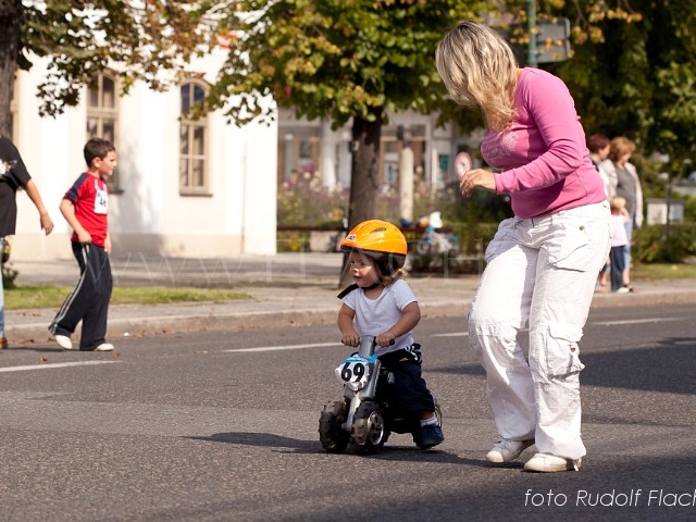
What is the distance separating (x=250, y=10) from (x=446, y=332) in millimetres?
6183

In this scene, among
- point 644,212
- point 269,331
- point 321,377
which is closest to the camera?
point 321,377

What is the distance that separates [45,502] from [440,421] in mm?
2129

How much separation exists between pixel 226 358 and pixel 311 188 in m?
30.2

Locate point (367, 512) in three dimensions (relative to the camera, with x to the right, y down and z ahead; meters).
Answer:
(0.07, 0.87, 6.02)

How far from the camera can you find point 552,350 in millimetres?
6878

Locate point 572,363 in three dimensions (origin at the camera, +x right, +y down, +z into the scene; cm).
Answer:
(89, 41, 689)

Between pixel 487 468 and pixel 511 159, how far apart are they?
127 cm

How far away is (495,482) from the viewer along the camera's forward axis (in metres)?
6.76

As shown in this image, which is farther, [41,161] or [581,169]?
[41,161]

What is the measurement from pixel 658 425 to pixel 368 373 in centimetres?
188

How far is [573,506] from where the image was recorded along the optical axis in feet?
20.3

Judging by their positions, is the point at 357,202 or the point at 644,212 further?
the point at 644,212

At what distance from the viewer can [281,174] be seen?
75.9 m

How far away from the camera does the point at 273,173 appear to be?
3562 centimetres

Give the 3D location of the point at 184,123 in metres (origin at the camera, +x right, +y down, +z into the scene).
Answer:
(-3.18, -2.67, 33.71)

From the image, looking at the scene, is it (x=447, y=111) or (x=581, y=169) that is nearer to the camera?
(x=581, y=169)

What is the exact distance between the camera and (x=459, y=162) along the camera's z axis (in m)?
34.6

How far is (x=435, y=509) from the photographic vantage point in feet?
20.1

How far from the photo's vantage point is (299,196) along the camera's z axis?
42.4 metres

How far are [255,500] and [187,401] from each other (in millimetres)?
3509

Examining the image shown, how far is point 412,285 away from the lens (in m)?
23.0

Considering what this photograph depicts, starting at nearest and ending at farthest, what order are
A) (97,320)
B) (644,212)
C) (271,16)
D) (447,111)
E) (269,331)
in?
(97,320)
(269,331)
(271,16)
(447,111)
(644,212)
